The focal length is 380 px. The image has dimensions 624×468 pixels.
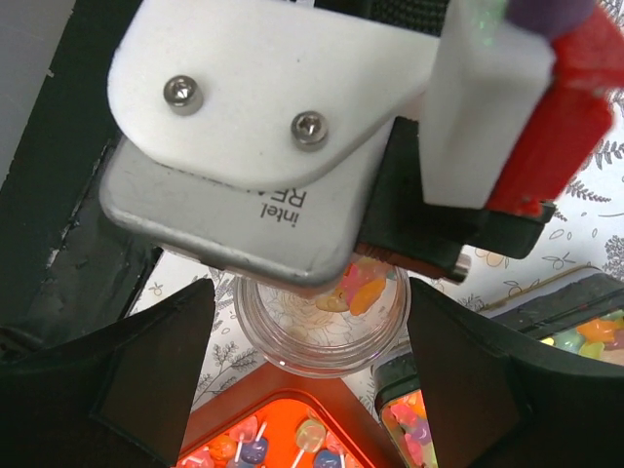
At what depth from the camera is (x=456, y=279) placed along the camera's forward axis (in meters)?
0.060

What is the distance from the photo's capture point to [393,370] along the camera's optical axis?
245mm

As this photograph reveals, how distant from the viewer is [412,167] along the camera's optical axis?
0.057 metres

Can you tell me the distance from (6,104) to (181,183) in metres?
0.290

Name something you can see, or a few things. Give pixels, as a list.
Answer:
- jar (322, 327)

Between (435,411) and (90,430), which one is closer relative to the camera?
(90,430)

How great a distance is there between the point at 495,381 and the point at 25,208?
320 millimetres

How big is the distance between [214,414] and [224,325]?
0.200 ft

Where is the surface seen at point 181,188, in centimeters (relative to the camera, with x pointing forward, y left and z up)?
(5.8, 2.0, 0.8)

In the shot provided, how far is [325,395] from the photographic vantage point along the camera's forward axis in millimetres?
245

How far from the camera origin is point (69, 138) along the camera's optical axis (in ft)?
0.857

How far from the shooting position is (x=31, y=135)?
0.263m

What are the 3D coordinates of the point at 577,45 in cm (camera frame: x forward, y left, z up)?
(3.3, -2.3, 1.7)

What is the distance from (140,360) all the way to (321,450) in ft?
0.827

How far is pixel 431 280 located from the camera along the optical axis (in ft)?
0.860

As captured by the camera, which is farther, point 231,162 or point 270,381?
point 270,381

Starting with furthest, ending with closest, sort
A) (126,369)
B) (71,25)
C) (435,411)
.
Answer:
(71,25)
(435,411)
(126,369)

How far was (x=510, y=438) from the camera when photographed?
0.070m
